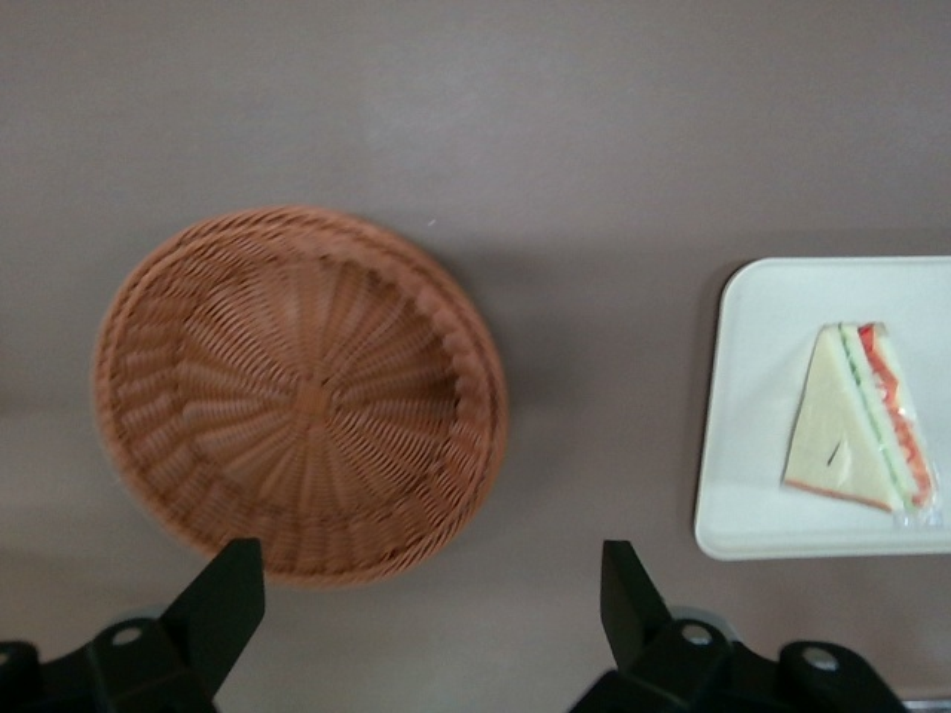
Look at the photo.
1. Given the gripper's current pointing direction, how far ahead of the fingertips is the cream tray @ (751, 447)?
31.4 centimetres
2. How far past the fingertips, in the pointing direction, is the reddish-brown wicker basket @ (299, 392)?
29.2 centimetres
3. How big is the sideways gap from the hand to the sandwich, and which way?
right: 30.0 centimetres
